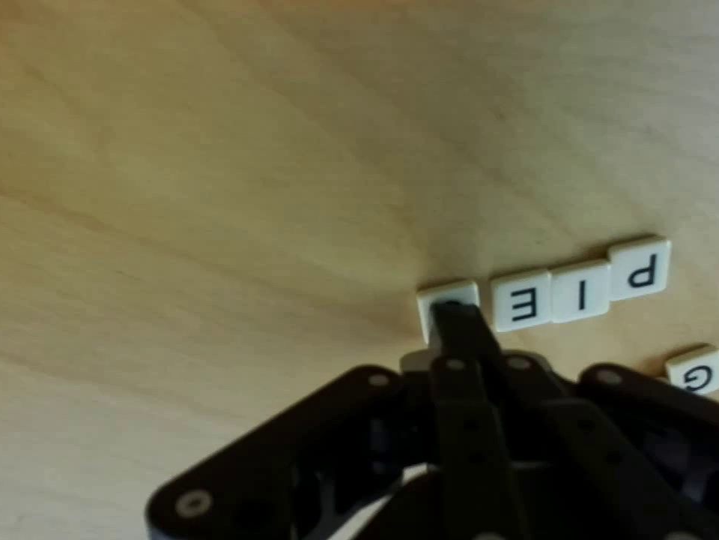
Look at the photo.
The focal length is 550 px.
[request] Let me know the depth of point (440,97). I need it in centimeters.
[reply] 14.4
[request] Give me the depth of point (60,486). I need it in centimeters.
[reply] 19.2
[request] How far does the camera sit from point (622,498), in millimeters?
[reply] 78
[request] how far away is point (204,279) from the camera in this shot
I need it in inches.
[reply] 6.3
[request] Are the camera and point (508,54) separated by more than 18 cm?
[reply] No.
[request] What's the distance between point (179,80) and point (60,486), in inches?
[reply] 5.8
